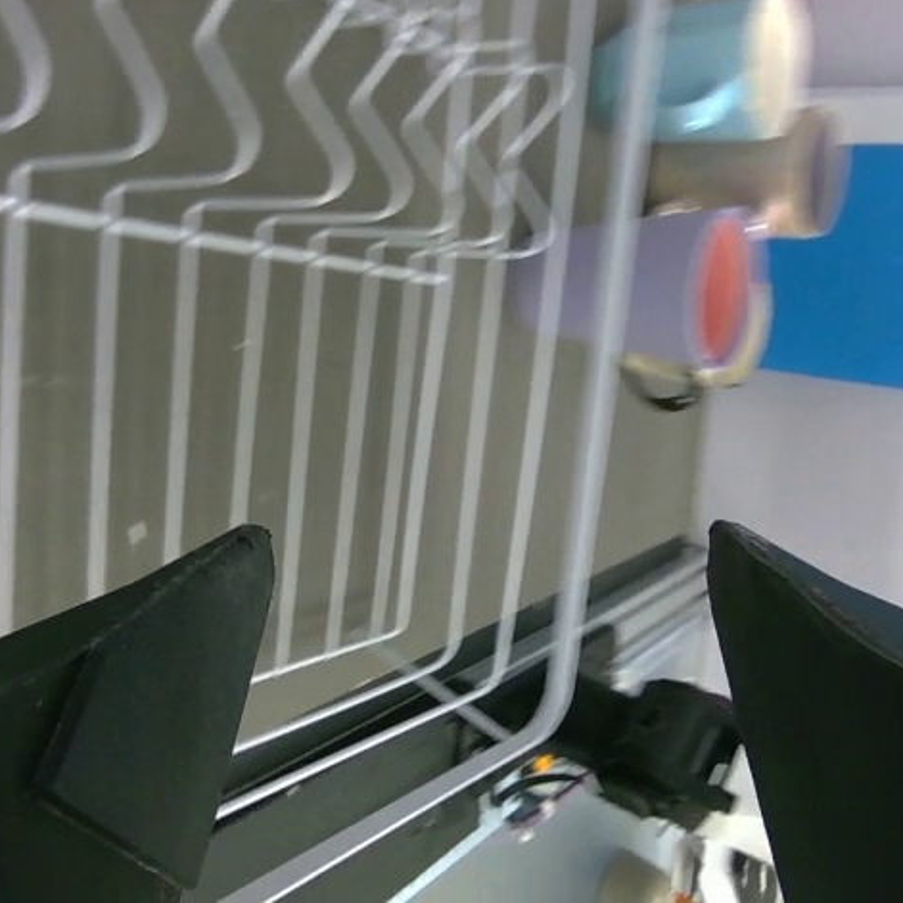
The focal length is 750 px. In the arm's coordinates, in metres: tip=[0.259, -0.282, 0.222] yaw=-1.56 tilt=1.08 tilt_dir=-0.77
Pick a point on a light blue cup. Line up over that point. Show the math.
Light blue cup: at (733, 77)
Going straight down, the gripper lands at: (60, 436)
Error right in the image ≈ 0.326 m
Error up in the image ≈ 0.166 m
Image right, in the arm's axes = (cos(yaw), sin(yaw)) = (cos(-1.56), sin(-1.56)) = (0.011, -1.000)
Image up, in the arm's axes = (-sin(yaw), cos(yaw)) = (1.000, 0.011)
Move = error right * image right + error up * image up = 0.326 * (0.011, -1.000) + 0.166 * (1.000, 0.011) = (0.170, -0.324) m
New position = tip + move = (0.259, -0.282) + (0.170, -0.324) = (0.429, -0.606) m
Length of the move = sqrt(0.170^2 + (-0.324)^2) = 0.366 m
Already lined up (within 0.02 m)? 0.366 >= 0.02, so no
